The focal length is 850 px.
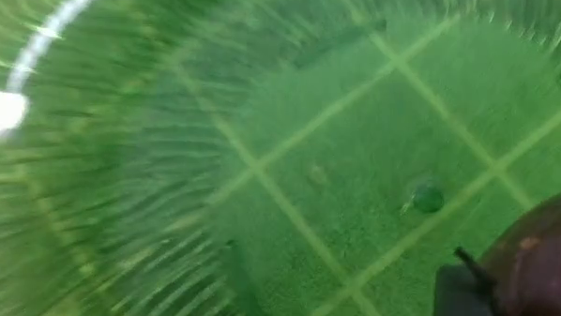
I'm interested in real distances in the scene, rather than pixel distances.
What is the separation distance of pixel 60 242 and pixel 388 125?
0.086 metres

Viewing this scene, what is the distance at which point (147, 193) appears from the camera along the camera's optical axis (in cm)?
21.9

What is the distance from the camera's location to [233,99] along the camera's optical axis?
22.7 cm

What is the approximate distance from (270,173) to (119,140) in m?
0.041

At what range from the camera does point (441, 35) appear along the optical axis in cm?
22.4

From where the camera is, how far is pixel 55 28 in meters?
0.226

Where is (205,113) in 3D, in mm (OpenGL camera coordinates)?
(-20, 12, -227)

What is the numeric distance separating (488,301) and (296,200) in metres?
0.114

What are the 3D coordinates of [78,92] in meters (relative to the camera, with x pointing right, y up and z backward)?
(-0.053, 0.017, -0.229)

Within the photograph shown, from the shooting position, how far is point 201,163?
0.221 metres

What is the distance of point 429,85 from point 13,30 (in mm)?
107

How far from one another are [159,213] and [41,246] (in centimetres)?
2.8

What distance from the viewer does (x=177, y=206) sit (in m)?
0.217

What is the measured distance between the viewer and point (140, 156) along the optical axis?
0.224 m

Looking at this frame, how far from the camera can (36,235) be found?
0.213m

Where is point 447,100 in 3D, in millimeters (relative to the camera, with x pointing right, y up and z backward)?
(43, 15, -216)

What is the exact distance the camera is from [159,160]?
22.3 cm
